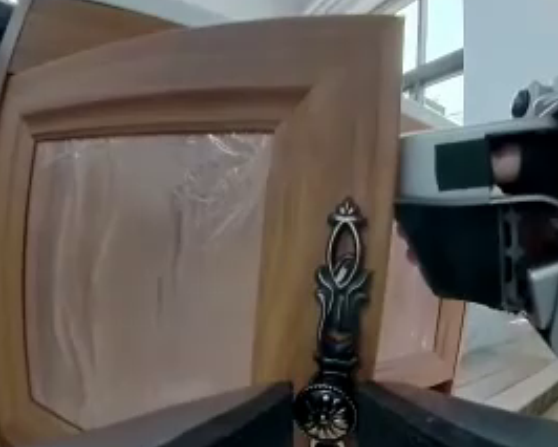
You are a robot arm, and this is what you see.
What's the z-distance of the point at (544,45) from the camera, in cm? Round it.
Looks like 217 cm.
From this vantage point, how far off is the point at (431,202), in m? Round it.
The depth is 0.13 m.
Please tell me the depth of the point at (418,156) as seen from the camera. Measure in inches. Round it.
I'd estimate 5 in.
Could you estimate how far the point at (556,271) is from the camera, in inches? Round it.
It's 4 in away.
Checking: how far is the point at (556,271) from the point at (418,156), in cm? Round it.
~8 cm
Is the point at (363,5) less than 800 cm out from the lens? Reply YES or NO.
YES
